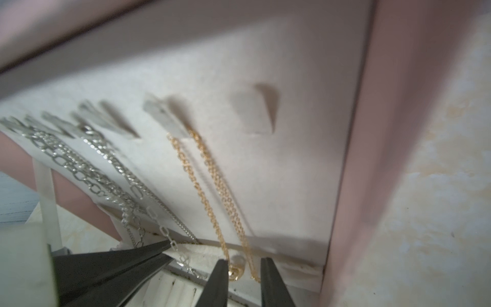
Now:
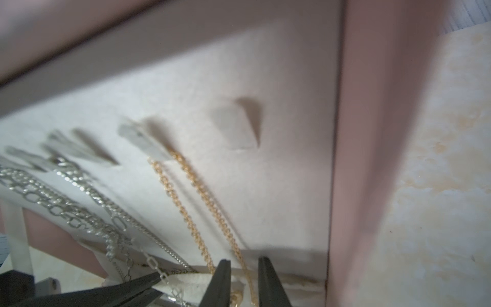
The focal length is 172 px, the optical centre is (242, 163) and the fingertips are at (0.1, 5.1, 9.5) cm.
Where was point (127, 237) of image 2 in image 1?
[142, 206]
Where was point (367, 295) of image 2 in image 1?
[359, 275]
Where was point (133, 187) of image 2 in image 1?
[151, 160]
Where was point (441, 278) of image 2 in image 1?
[423, 252]
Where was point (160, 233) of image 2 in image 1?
[171, 206]
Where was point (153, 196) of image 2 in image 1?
[169, 170]
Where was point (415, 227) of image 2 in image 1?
[403, 207]
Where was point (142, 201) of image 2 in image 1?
[158, 174]
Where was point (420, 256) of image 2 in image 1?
[405, 233]
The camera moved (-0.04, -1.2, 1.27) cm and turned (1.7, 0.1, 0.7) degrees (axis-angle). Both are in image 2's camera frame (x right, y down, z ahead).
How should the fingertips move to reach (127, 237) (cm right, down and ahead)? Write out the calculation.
Same point in image 1: (142, 206)
Lens distortion: small
Corrected for the turn = (142, 206) rotated by (-1.7, -0.1, -0.7) degrees = (141, 213)
Parallax in y = 213 - 237 = -24 px
Pixels from centre = 213 - 163 = 50 px
Depth = (focal length * move down - pixels from centre * move ahead) / parallax = (172 * (-1.2) - 50 * 1.27) / (-24) = (-206.4 - 63.5) / (-24) = -269.9 / (-24) = 11.2 cm
Right of the camera ≈ -7.6 cm
Down from the camera ≈ 4.5 cm
From the fingertips = (right, down, depth) - fingertips = (-7.6, 4.5, 11.2) - (0.1, 5.1, 9.5) = (-7.7, -0.6, 1.7) cm
Between the fingers? no
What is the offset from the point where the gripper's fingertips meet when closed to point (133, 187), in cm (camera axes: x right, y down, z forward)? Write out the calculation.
Same point in image 1: (151, 160)
Lens distortion: small, but non-square pixels can throw off triangulation
Estimated depth ≈ 7.6 cm
Right of the camera = (x - centre x) * depth / focal length = (133 - 242) * 7.6 / 172 = -4.8 cm
Down from the camera = (y - centre y) * depth / focal length = (187 - 163) * 7.6 / 172 = 1.1 cm
From the fingertips = (right, down, depth) - fingertips = (-4.8, 1.1, 7.6) - (0.1, 5.1, 9.5) = (-4.9, -4.0, -1.9) cm
Between the fingers? no
